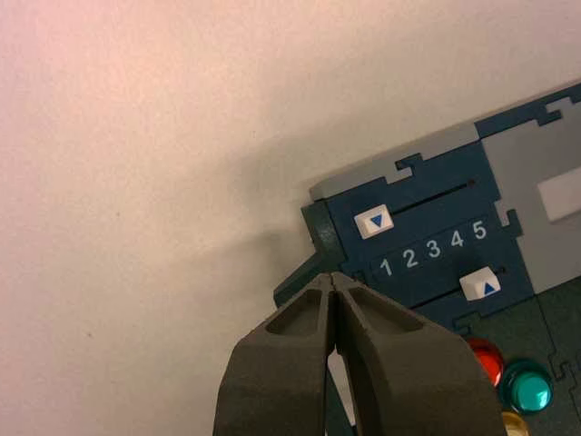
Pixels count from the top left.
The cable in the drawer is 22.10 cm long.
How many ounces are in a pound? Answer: There are 16 ounces in a pound.
How far away from the viewer does the point at (367, 87) sit? Answer: 31.0 cm.
How far is the top slider at pixel (375, 221) from where the picture was taken? Answer: 21.0 cm.
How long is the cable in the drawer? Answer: The cable is 22.10 cm long.
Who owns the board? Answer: I can't tell from the photo who owns it.
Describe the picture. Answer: A dark gripper is over the corner of a blue and grey board with two white slider knobs, printed numbers and coloured buttons, on a pale surface.
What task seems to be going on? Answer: A gripper seems to be approaching a board with sliders and buttons, perhaps to operate one of them.
